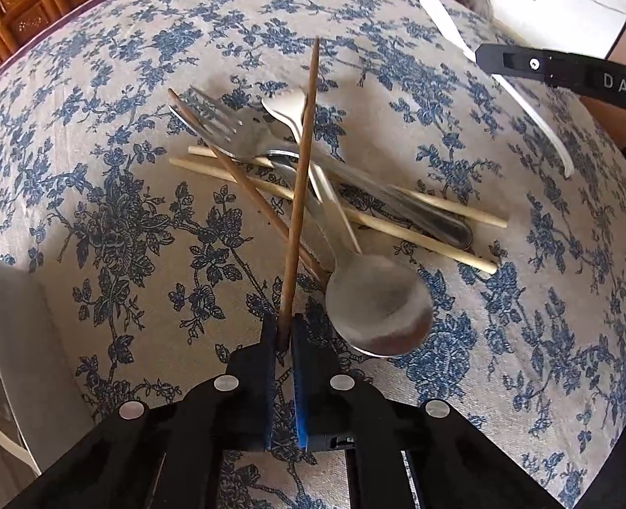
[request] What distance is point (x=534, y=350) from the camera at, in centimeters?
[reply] 13.5 centimeters
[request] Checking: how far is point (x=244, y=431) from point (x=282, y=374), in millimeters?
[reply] 64 millimeters
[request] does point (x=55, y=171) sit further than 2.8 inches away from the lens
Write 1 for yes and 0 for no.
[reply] 1
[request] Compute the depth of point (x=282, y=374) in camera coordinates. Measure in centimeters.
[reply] 12.9 centimeters
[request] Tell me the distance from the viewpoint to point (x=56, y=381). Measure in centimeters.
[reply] 10.1 centimeters
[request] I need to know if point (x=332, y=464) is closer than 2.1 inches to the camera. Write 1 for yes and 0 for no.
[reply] 0
